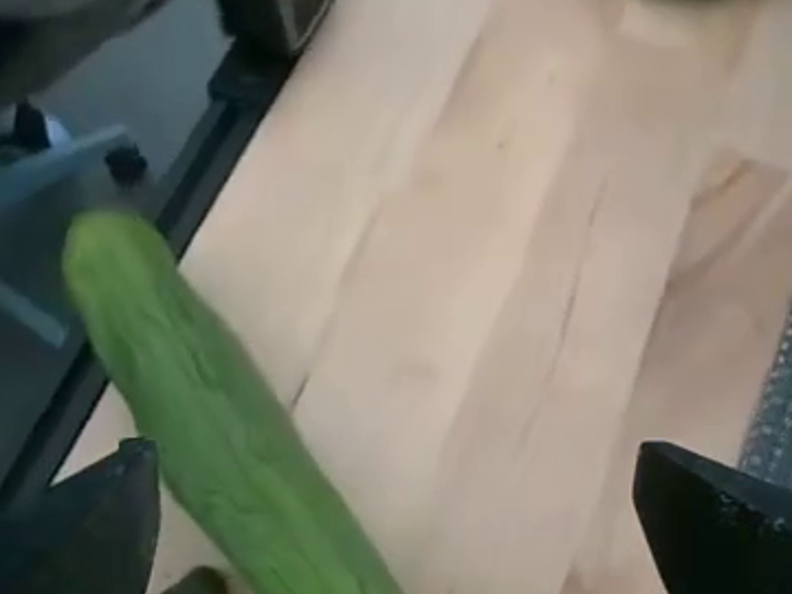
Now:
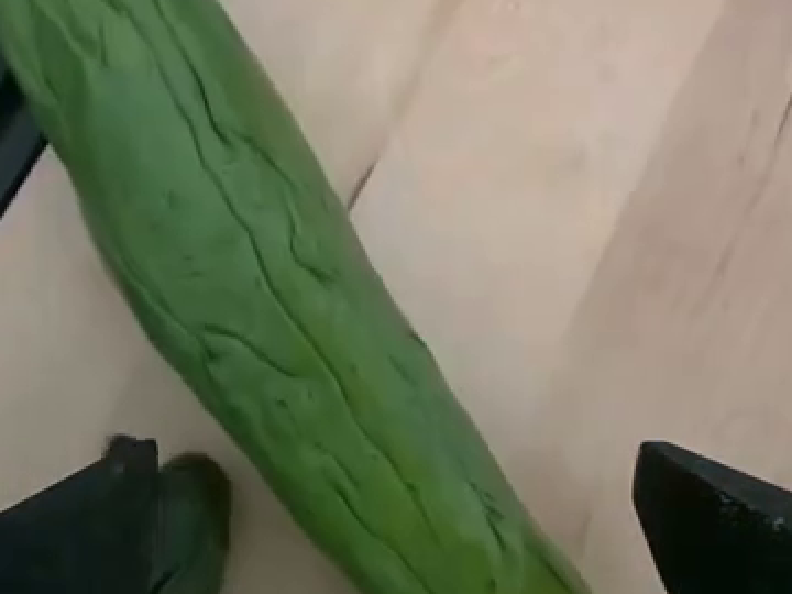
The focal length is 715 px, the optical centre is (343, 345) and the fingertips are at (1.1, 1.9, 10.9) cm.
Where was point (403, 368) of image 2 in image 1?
[312, 506]
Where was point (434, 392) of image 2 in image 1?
[330, 518]
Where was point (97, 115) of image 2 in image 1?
[142, 379]
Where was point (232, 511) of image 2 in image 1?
out of view
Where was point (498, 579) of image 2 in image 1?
out of view
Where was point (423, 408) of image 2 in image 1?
[319, 524]
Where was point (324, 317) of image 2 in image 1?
[267, 481]
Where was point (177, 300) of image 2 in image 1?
[189, 478]
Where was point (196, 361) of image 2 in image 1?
[202, 511]
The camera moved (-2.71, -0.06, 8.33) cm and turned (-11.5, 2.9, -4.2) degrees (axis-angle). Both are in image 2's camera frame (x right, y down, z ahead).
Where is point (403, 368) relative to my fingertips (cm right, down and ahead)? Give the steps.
Match in image 1: (312, 506)
Lens distortion: small
With the camera's turn undone = (312, 506) rotated by (11.5, -2.9, 4.2) degrees = (270, 356)
Parallax in x = 270 - 403 = -133 px
Pixels from centre = 270 - 343 = -73 px
Depth = (focal length × move right - pixels from centre × move ahead) / parallax = (715 × (-2.71) - (-73) × 8.33) / (-133) = (-1937.65 - (-608.09)) / (-133) = -1329.56 / (-133) = 10.0 cm
Right of the camera = (x - centre x) × depth / focal length = (403 - 343) × 10.0 / 715 = 0.8 cm
Down from the camera = (y - centre y) × depth / focal length = (368 - 345) × 10.0 / 715 = 0.3 cm
From the fingertips = (right, down, depth) - fingertips = (0.8, 0.3, 10.0) - (1.1, 1.9, 10.9) = (-0.3, -1.6, -0.9) cm
If I closed now, would that point be between the fingertips? maybe
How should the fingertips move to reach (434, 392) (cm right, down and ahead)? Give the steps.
Match in image 1: (330, 518)
Lens distortion: small
With the camera's turn undone = (330, 518) rotated by (11.5, -2.9, 4.2) degrees = (287, 369)
Parallax in x = 287 - 434 = -147 px
Pixels from centre = 287 - 343 = -56 px
Depth = (focal length × move right - pixels from centre × move ahead) / parallax = (715 × (-2.71) - (-56) × 8.33) / (-147) = (-1937.65 - (-466.48)) / (-147) = -1471.17 / (-147) = 10.0 cm
Right of the camera = (x - centre x) × depth / focal length = (434 - 343) × 10.0 / 715 = 1.3 cm
Down from the camera = (y - centre y) × depth / focal length = (392 - 345) × 10.0 / 715 = 0.7 cm
From the fingertips = (right, down, depth) - fingertips = (1.3, 0.7, 10.0) - (1.1, 1.9, 10.9) = (0.2, -1.2, -0.9) cm
If I closed now, would that point be between the fingertips? maybe
